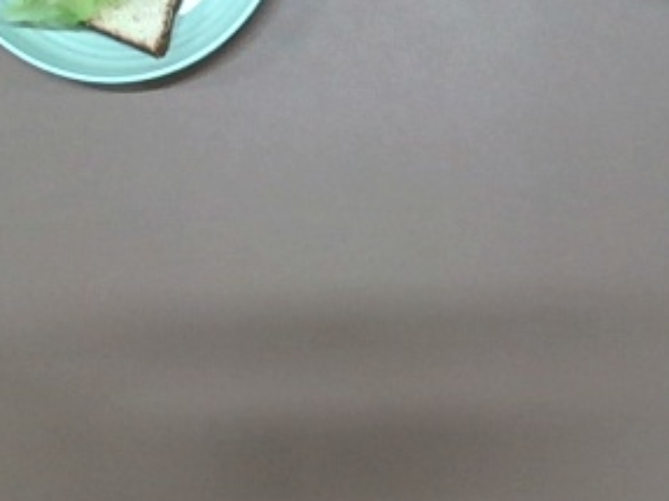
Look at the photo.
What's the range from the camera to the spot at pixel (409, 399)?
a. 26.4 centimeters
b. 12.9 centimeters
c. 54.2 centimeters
c. 54.2 centimeters
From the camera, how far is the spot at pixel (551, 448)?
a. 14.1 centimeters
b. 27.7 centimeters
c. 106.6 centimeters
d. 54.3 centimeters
d. 54.3 centimeters
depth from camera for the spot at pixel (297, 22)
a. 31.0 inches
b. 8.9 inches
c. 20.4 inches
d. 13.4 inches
c. 20.4 inches
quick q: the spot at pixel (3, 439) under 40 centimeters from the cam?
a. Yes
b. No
b. No
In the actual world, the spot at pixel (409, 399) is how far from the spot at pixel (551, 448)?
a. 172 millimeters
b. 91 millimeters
b. 91 millimeters
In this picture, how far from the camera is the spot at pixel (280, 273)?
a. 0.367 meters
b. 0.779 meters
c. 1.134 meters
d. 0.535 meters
d. 0.535 meters
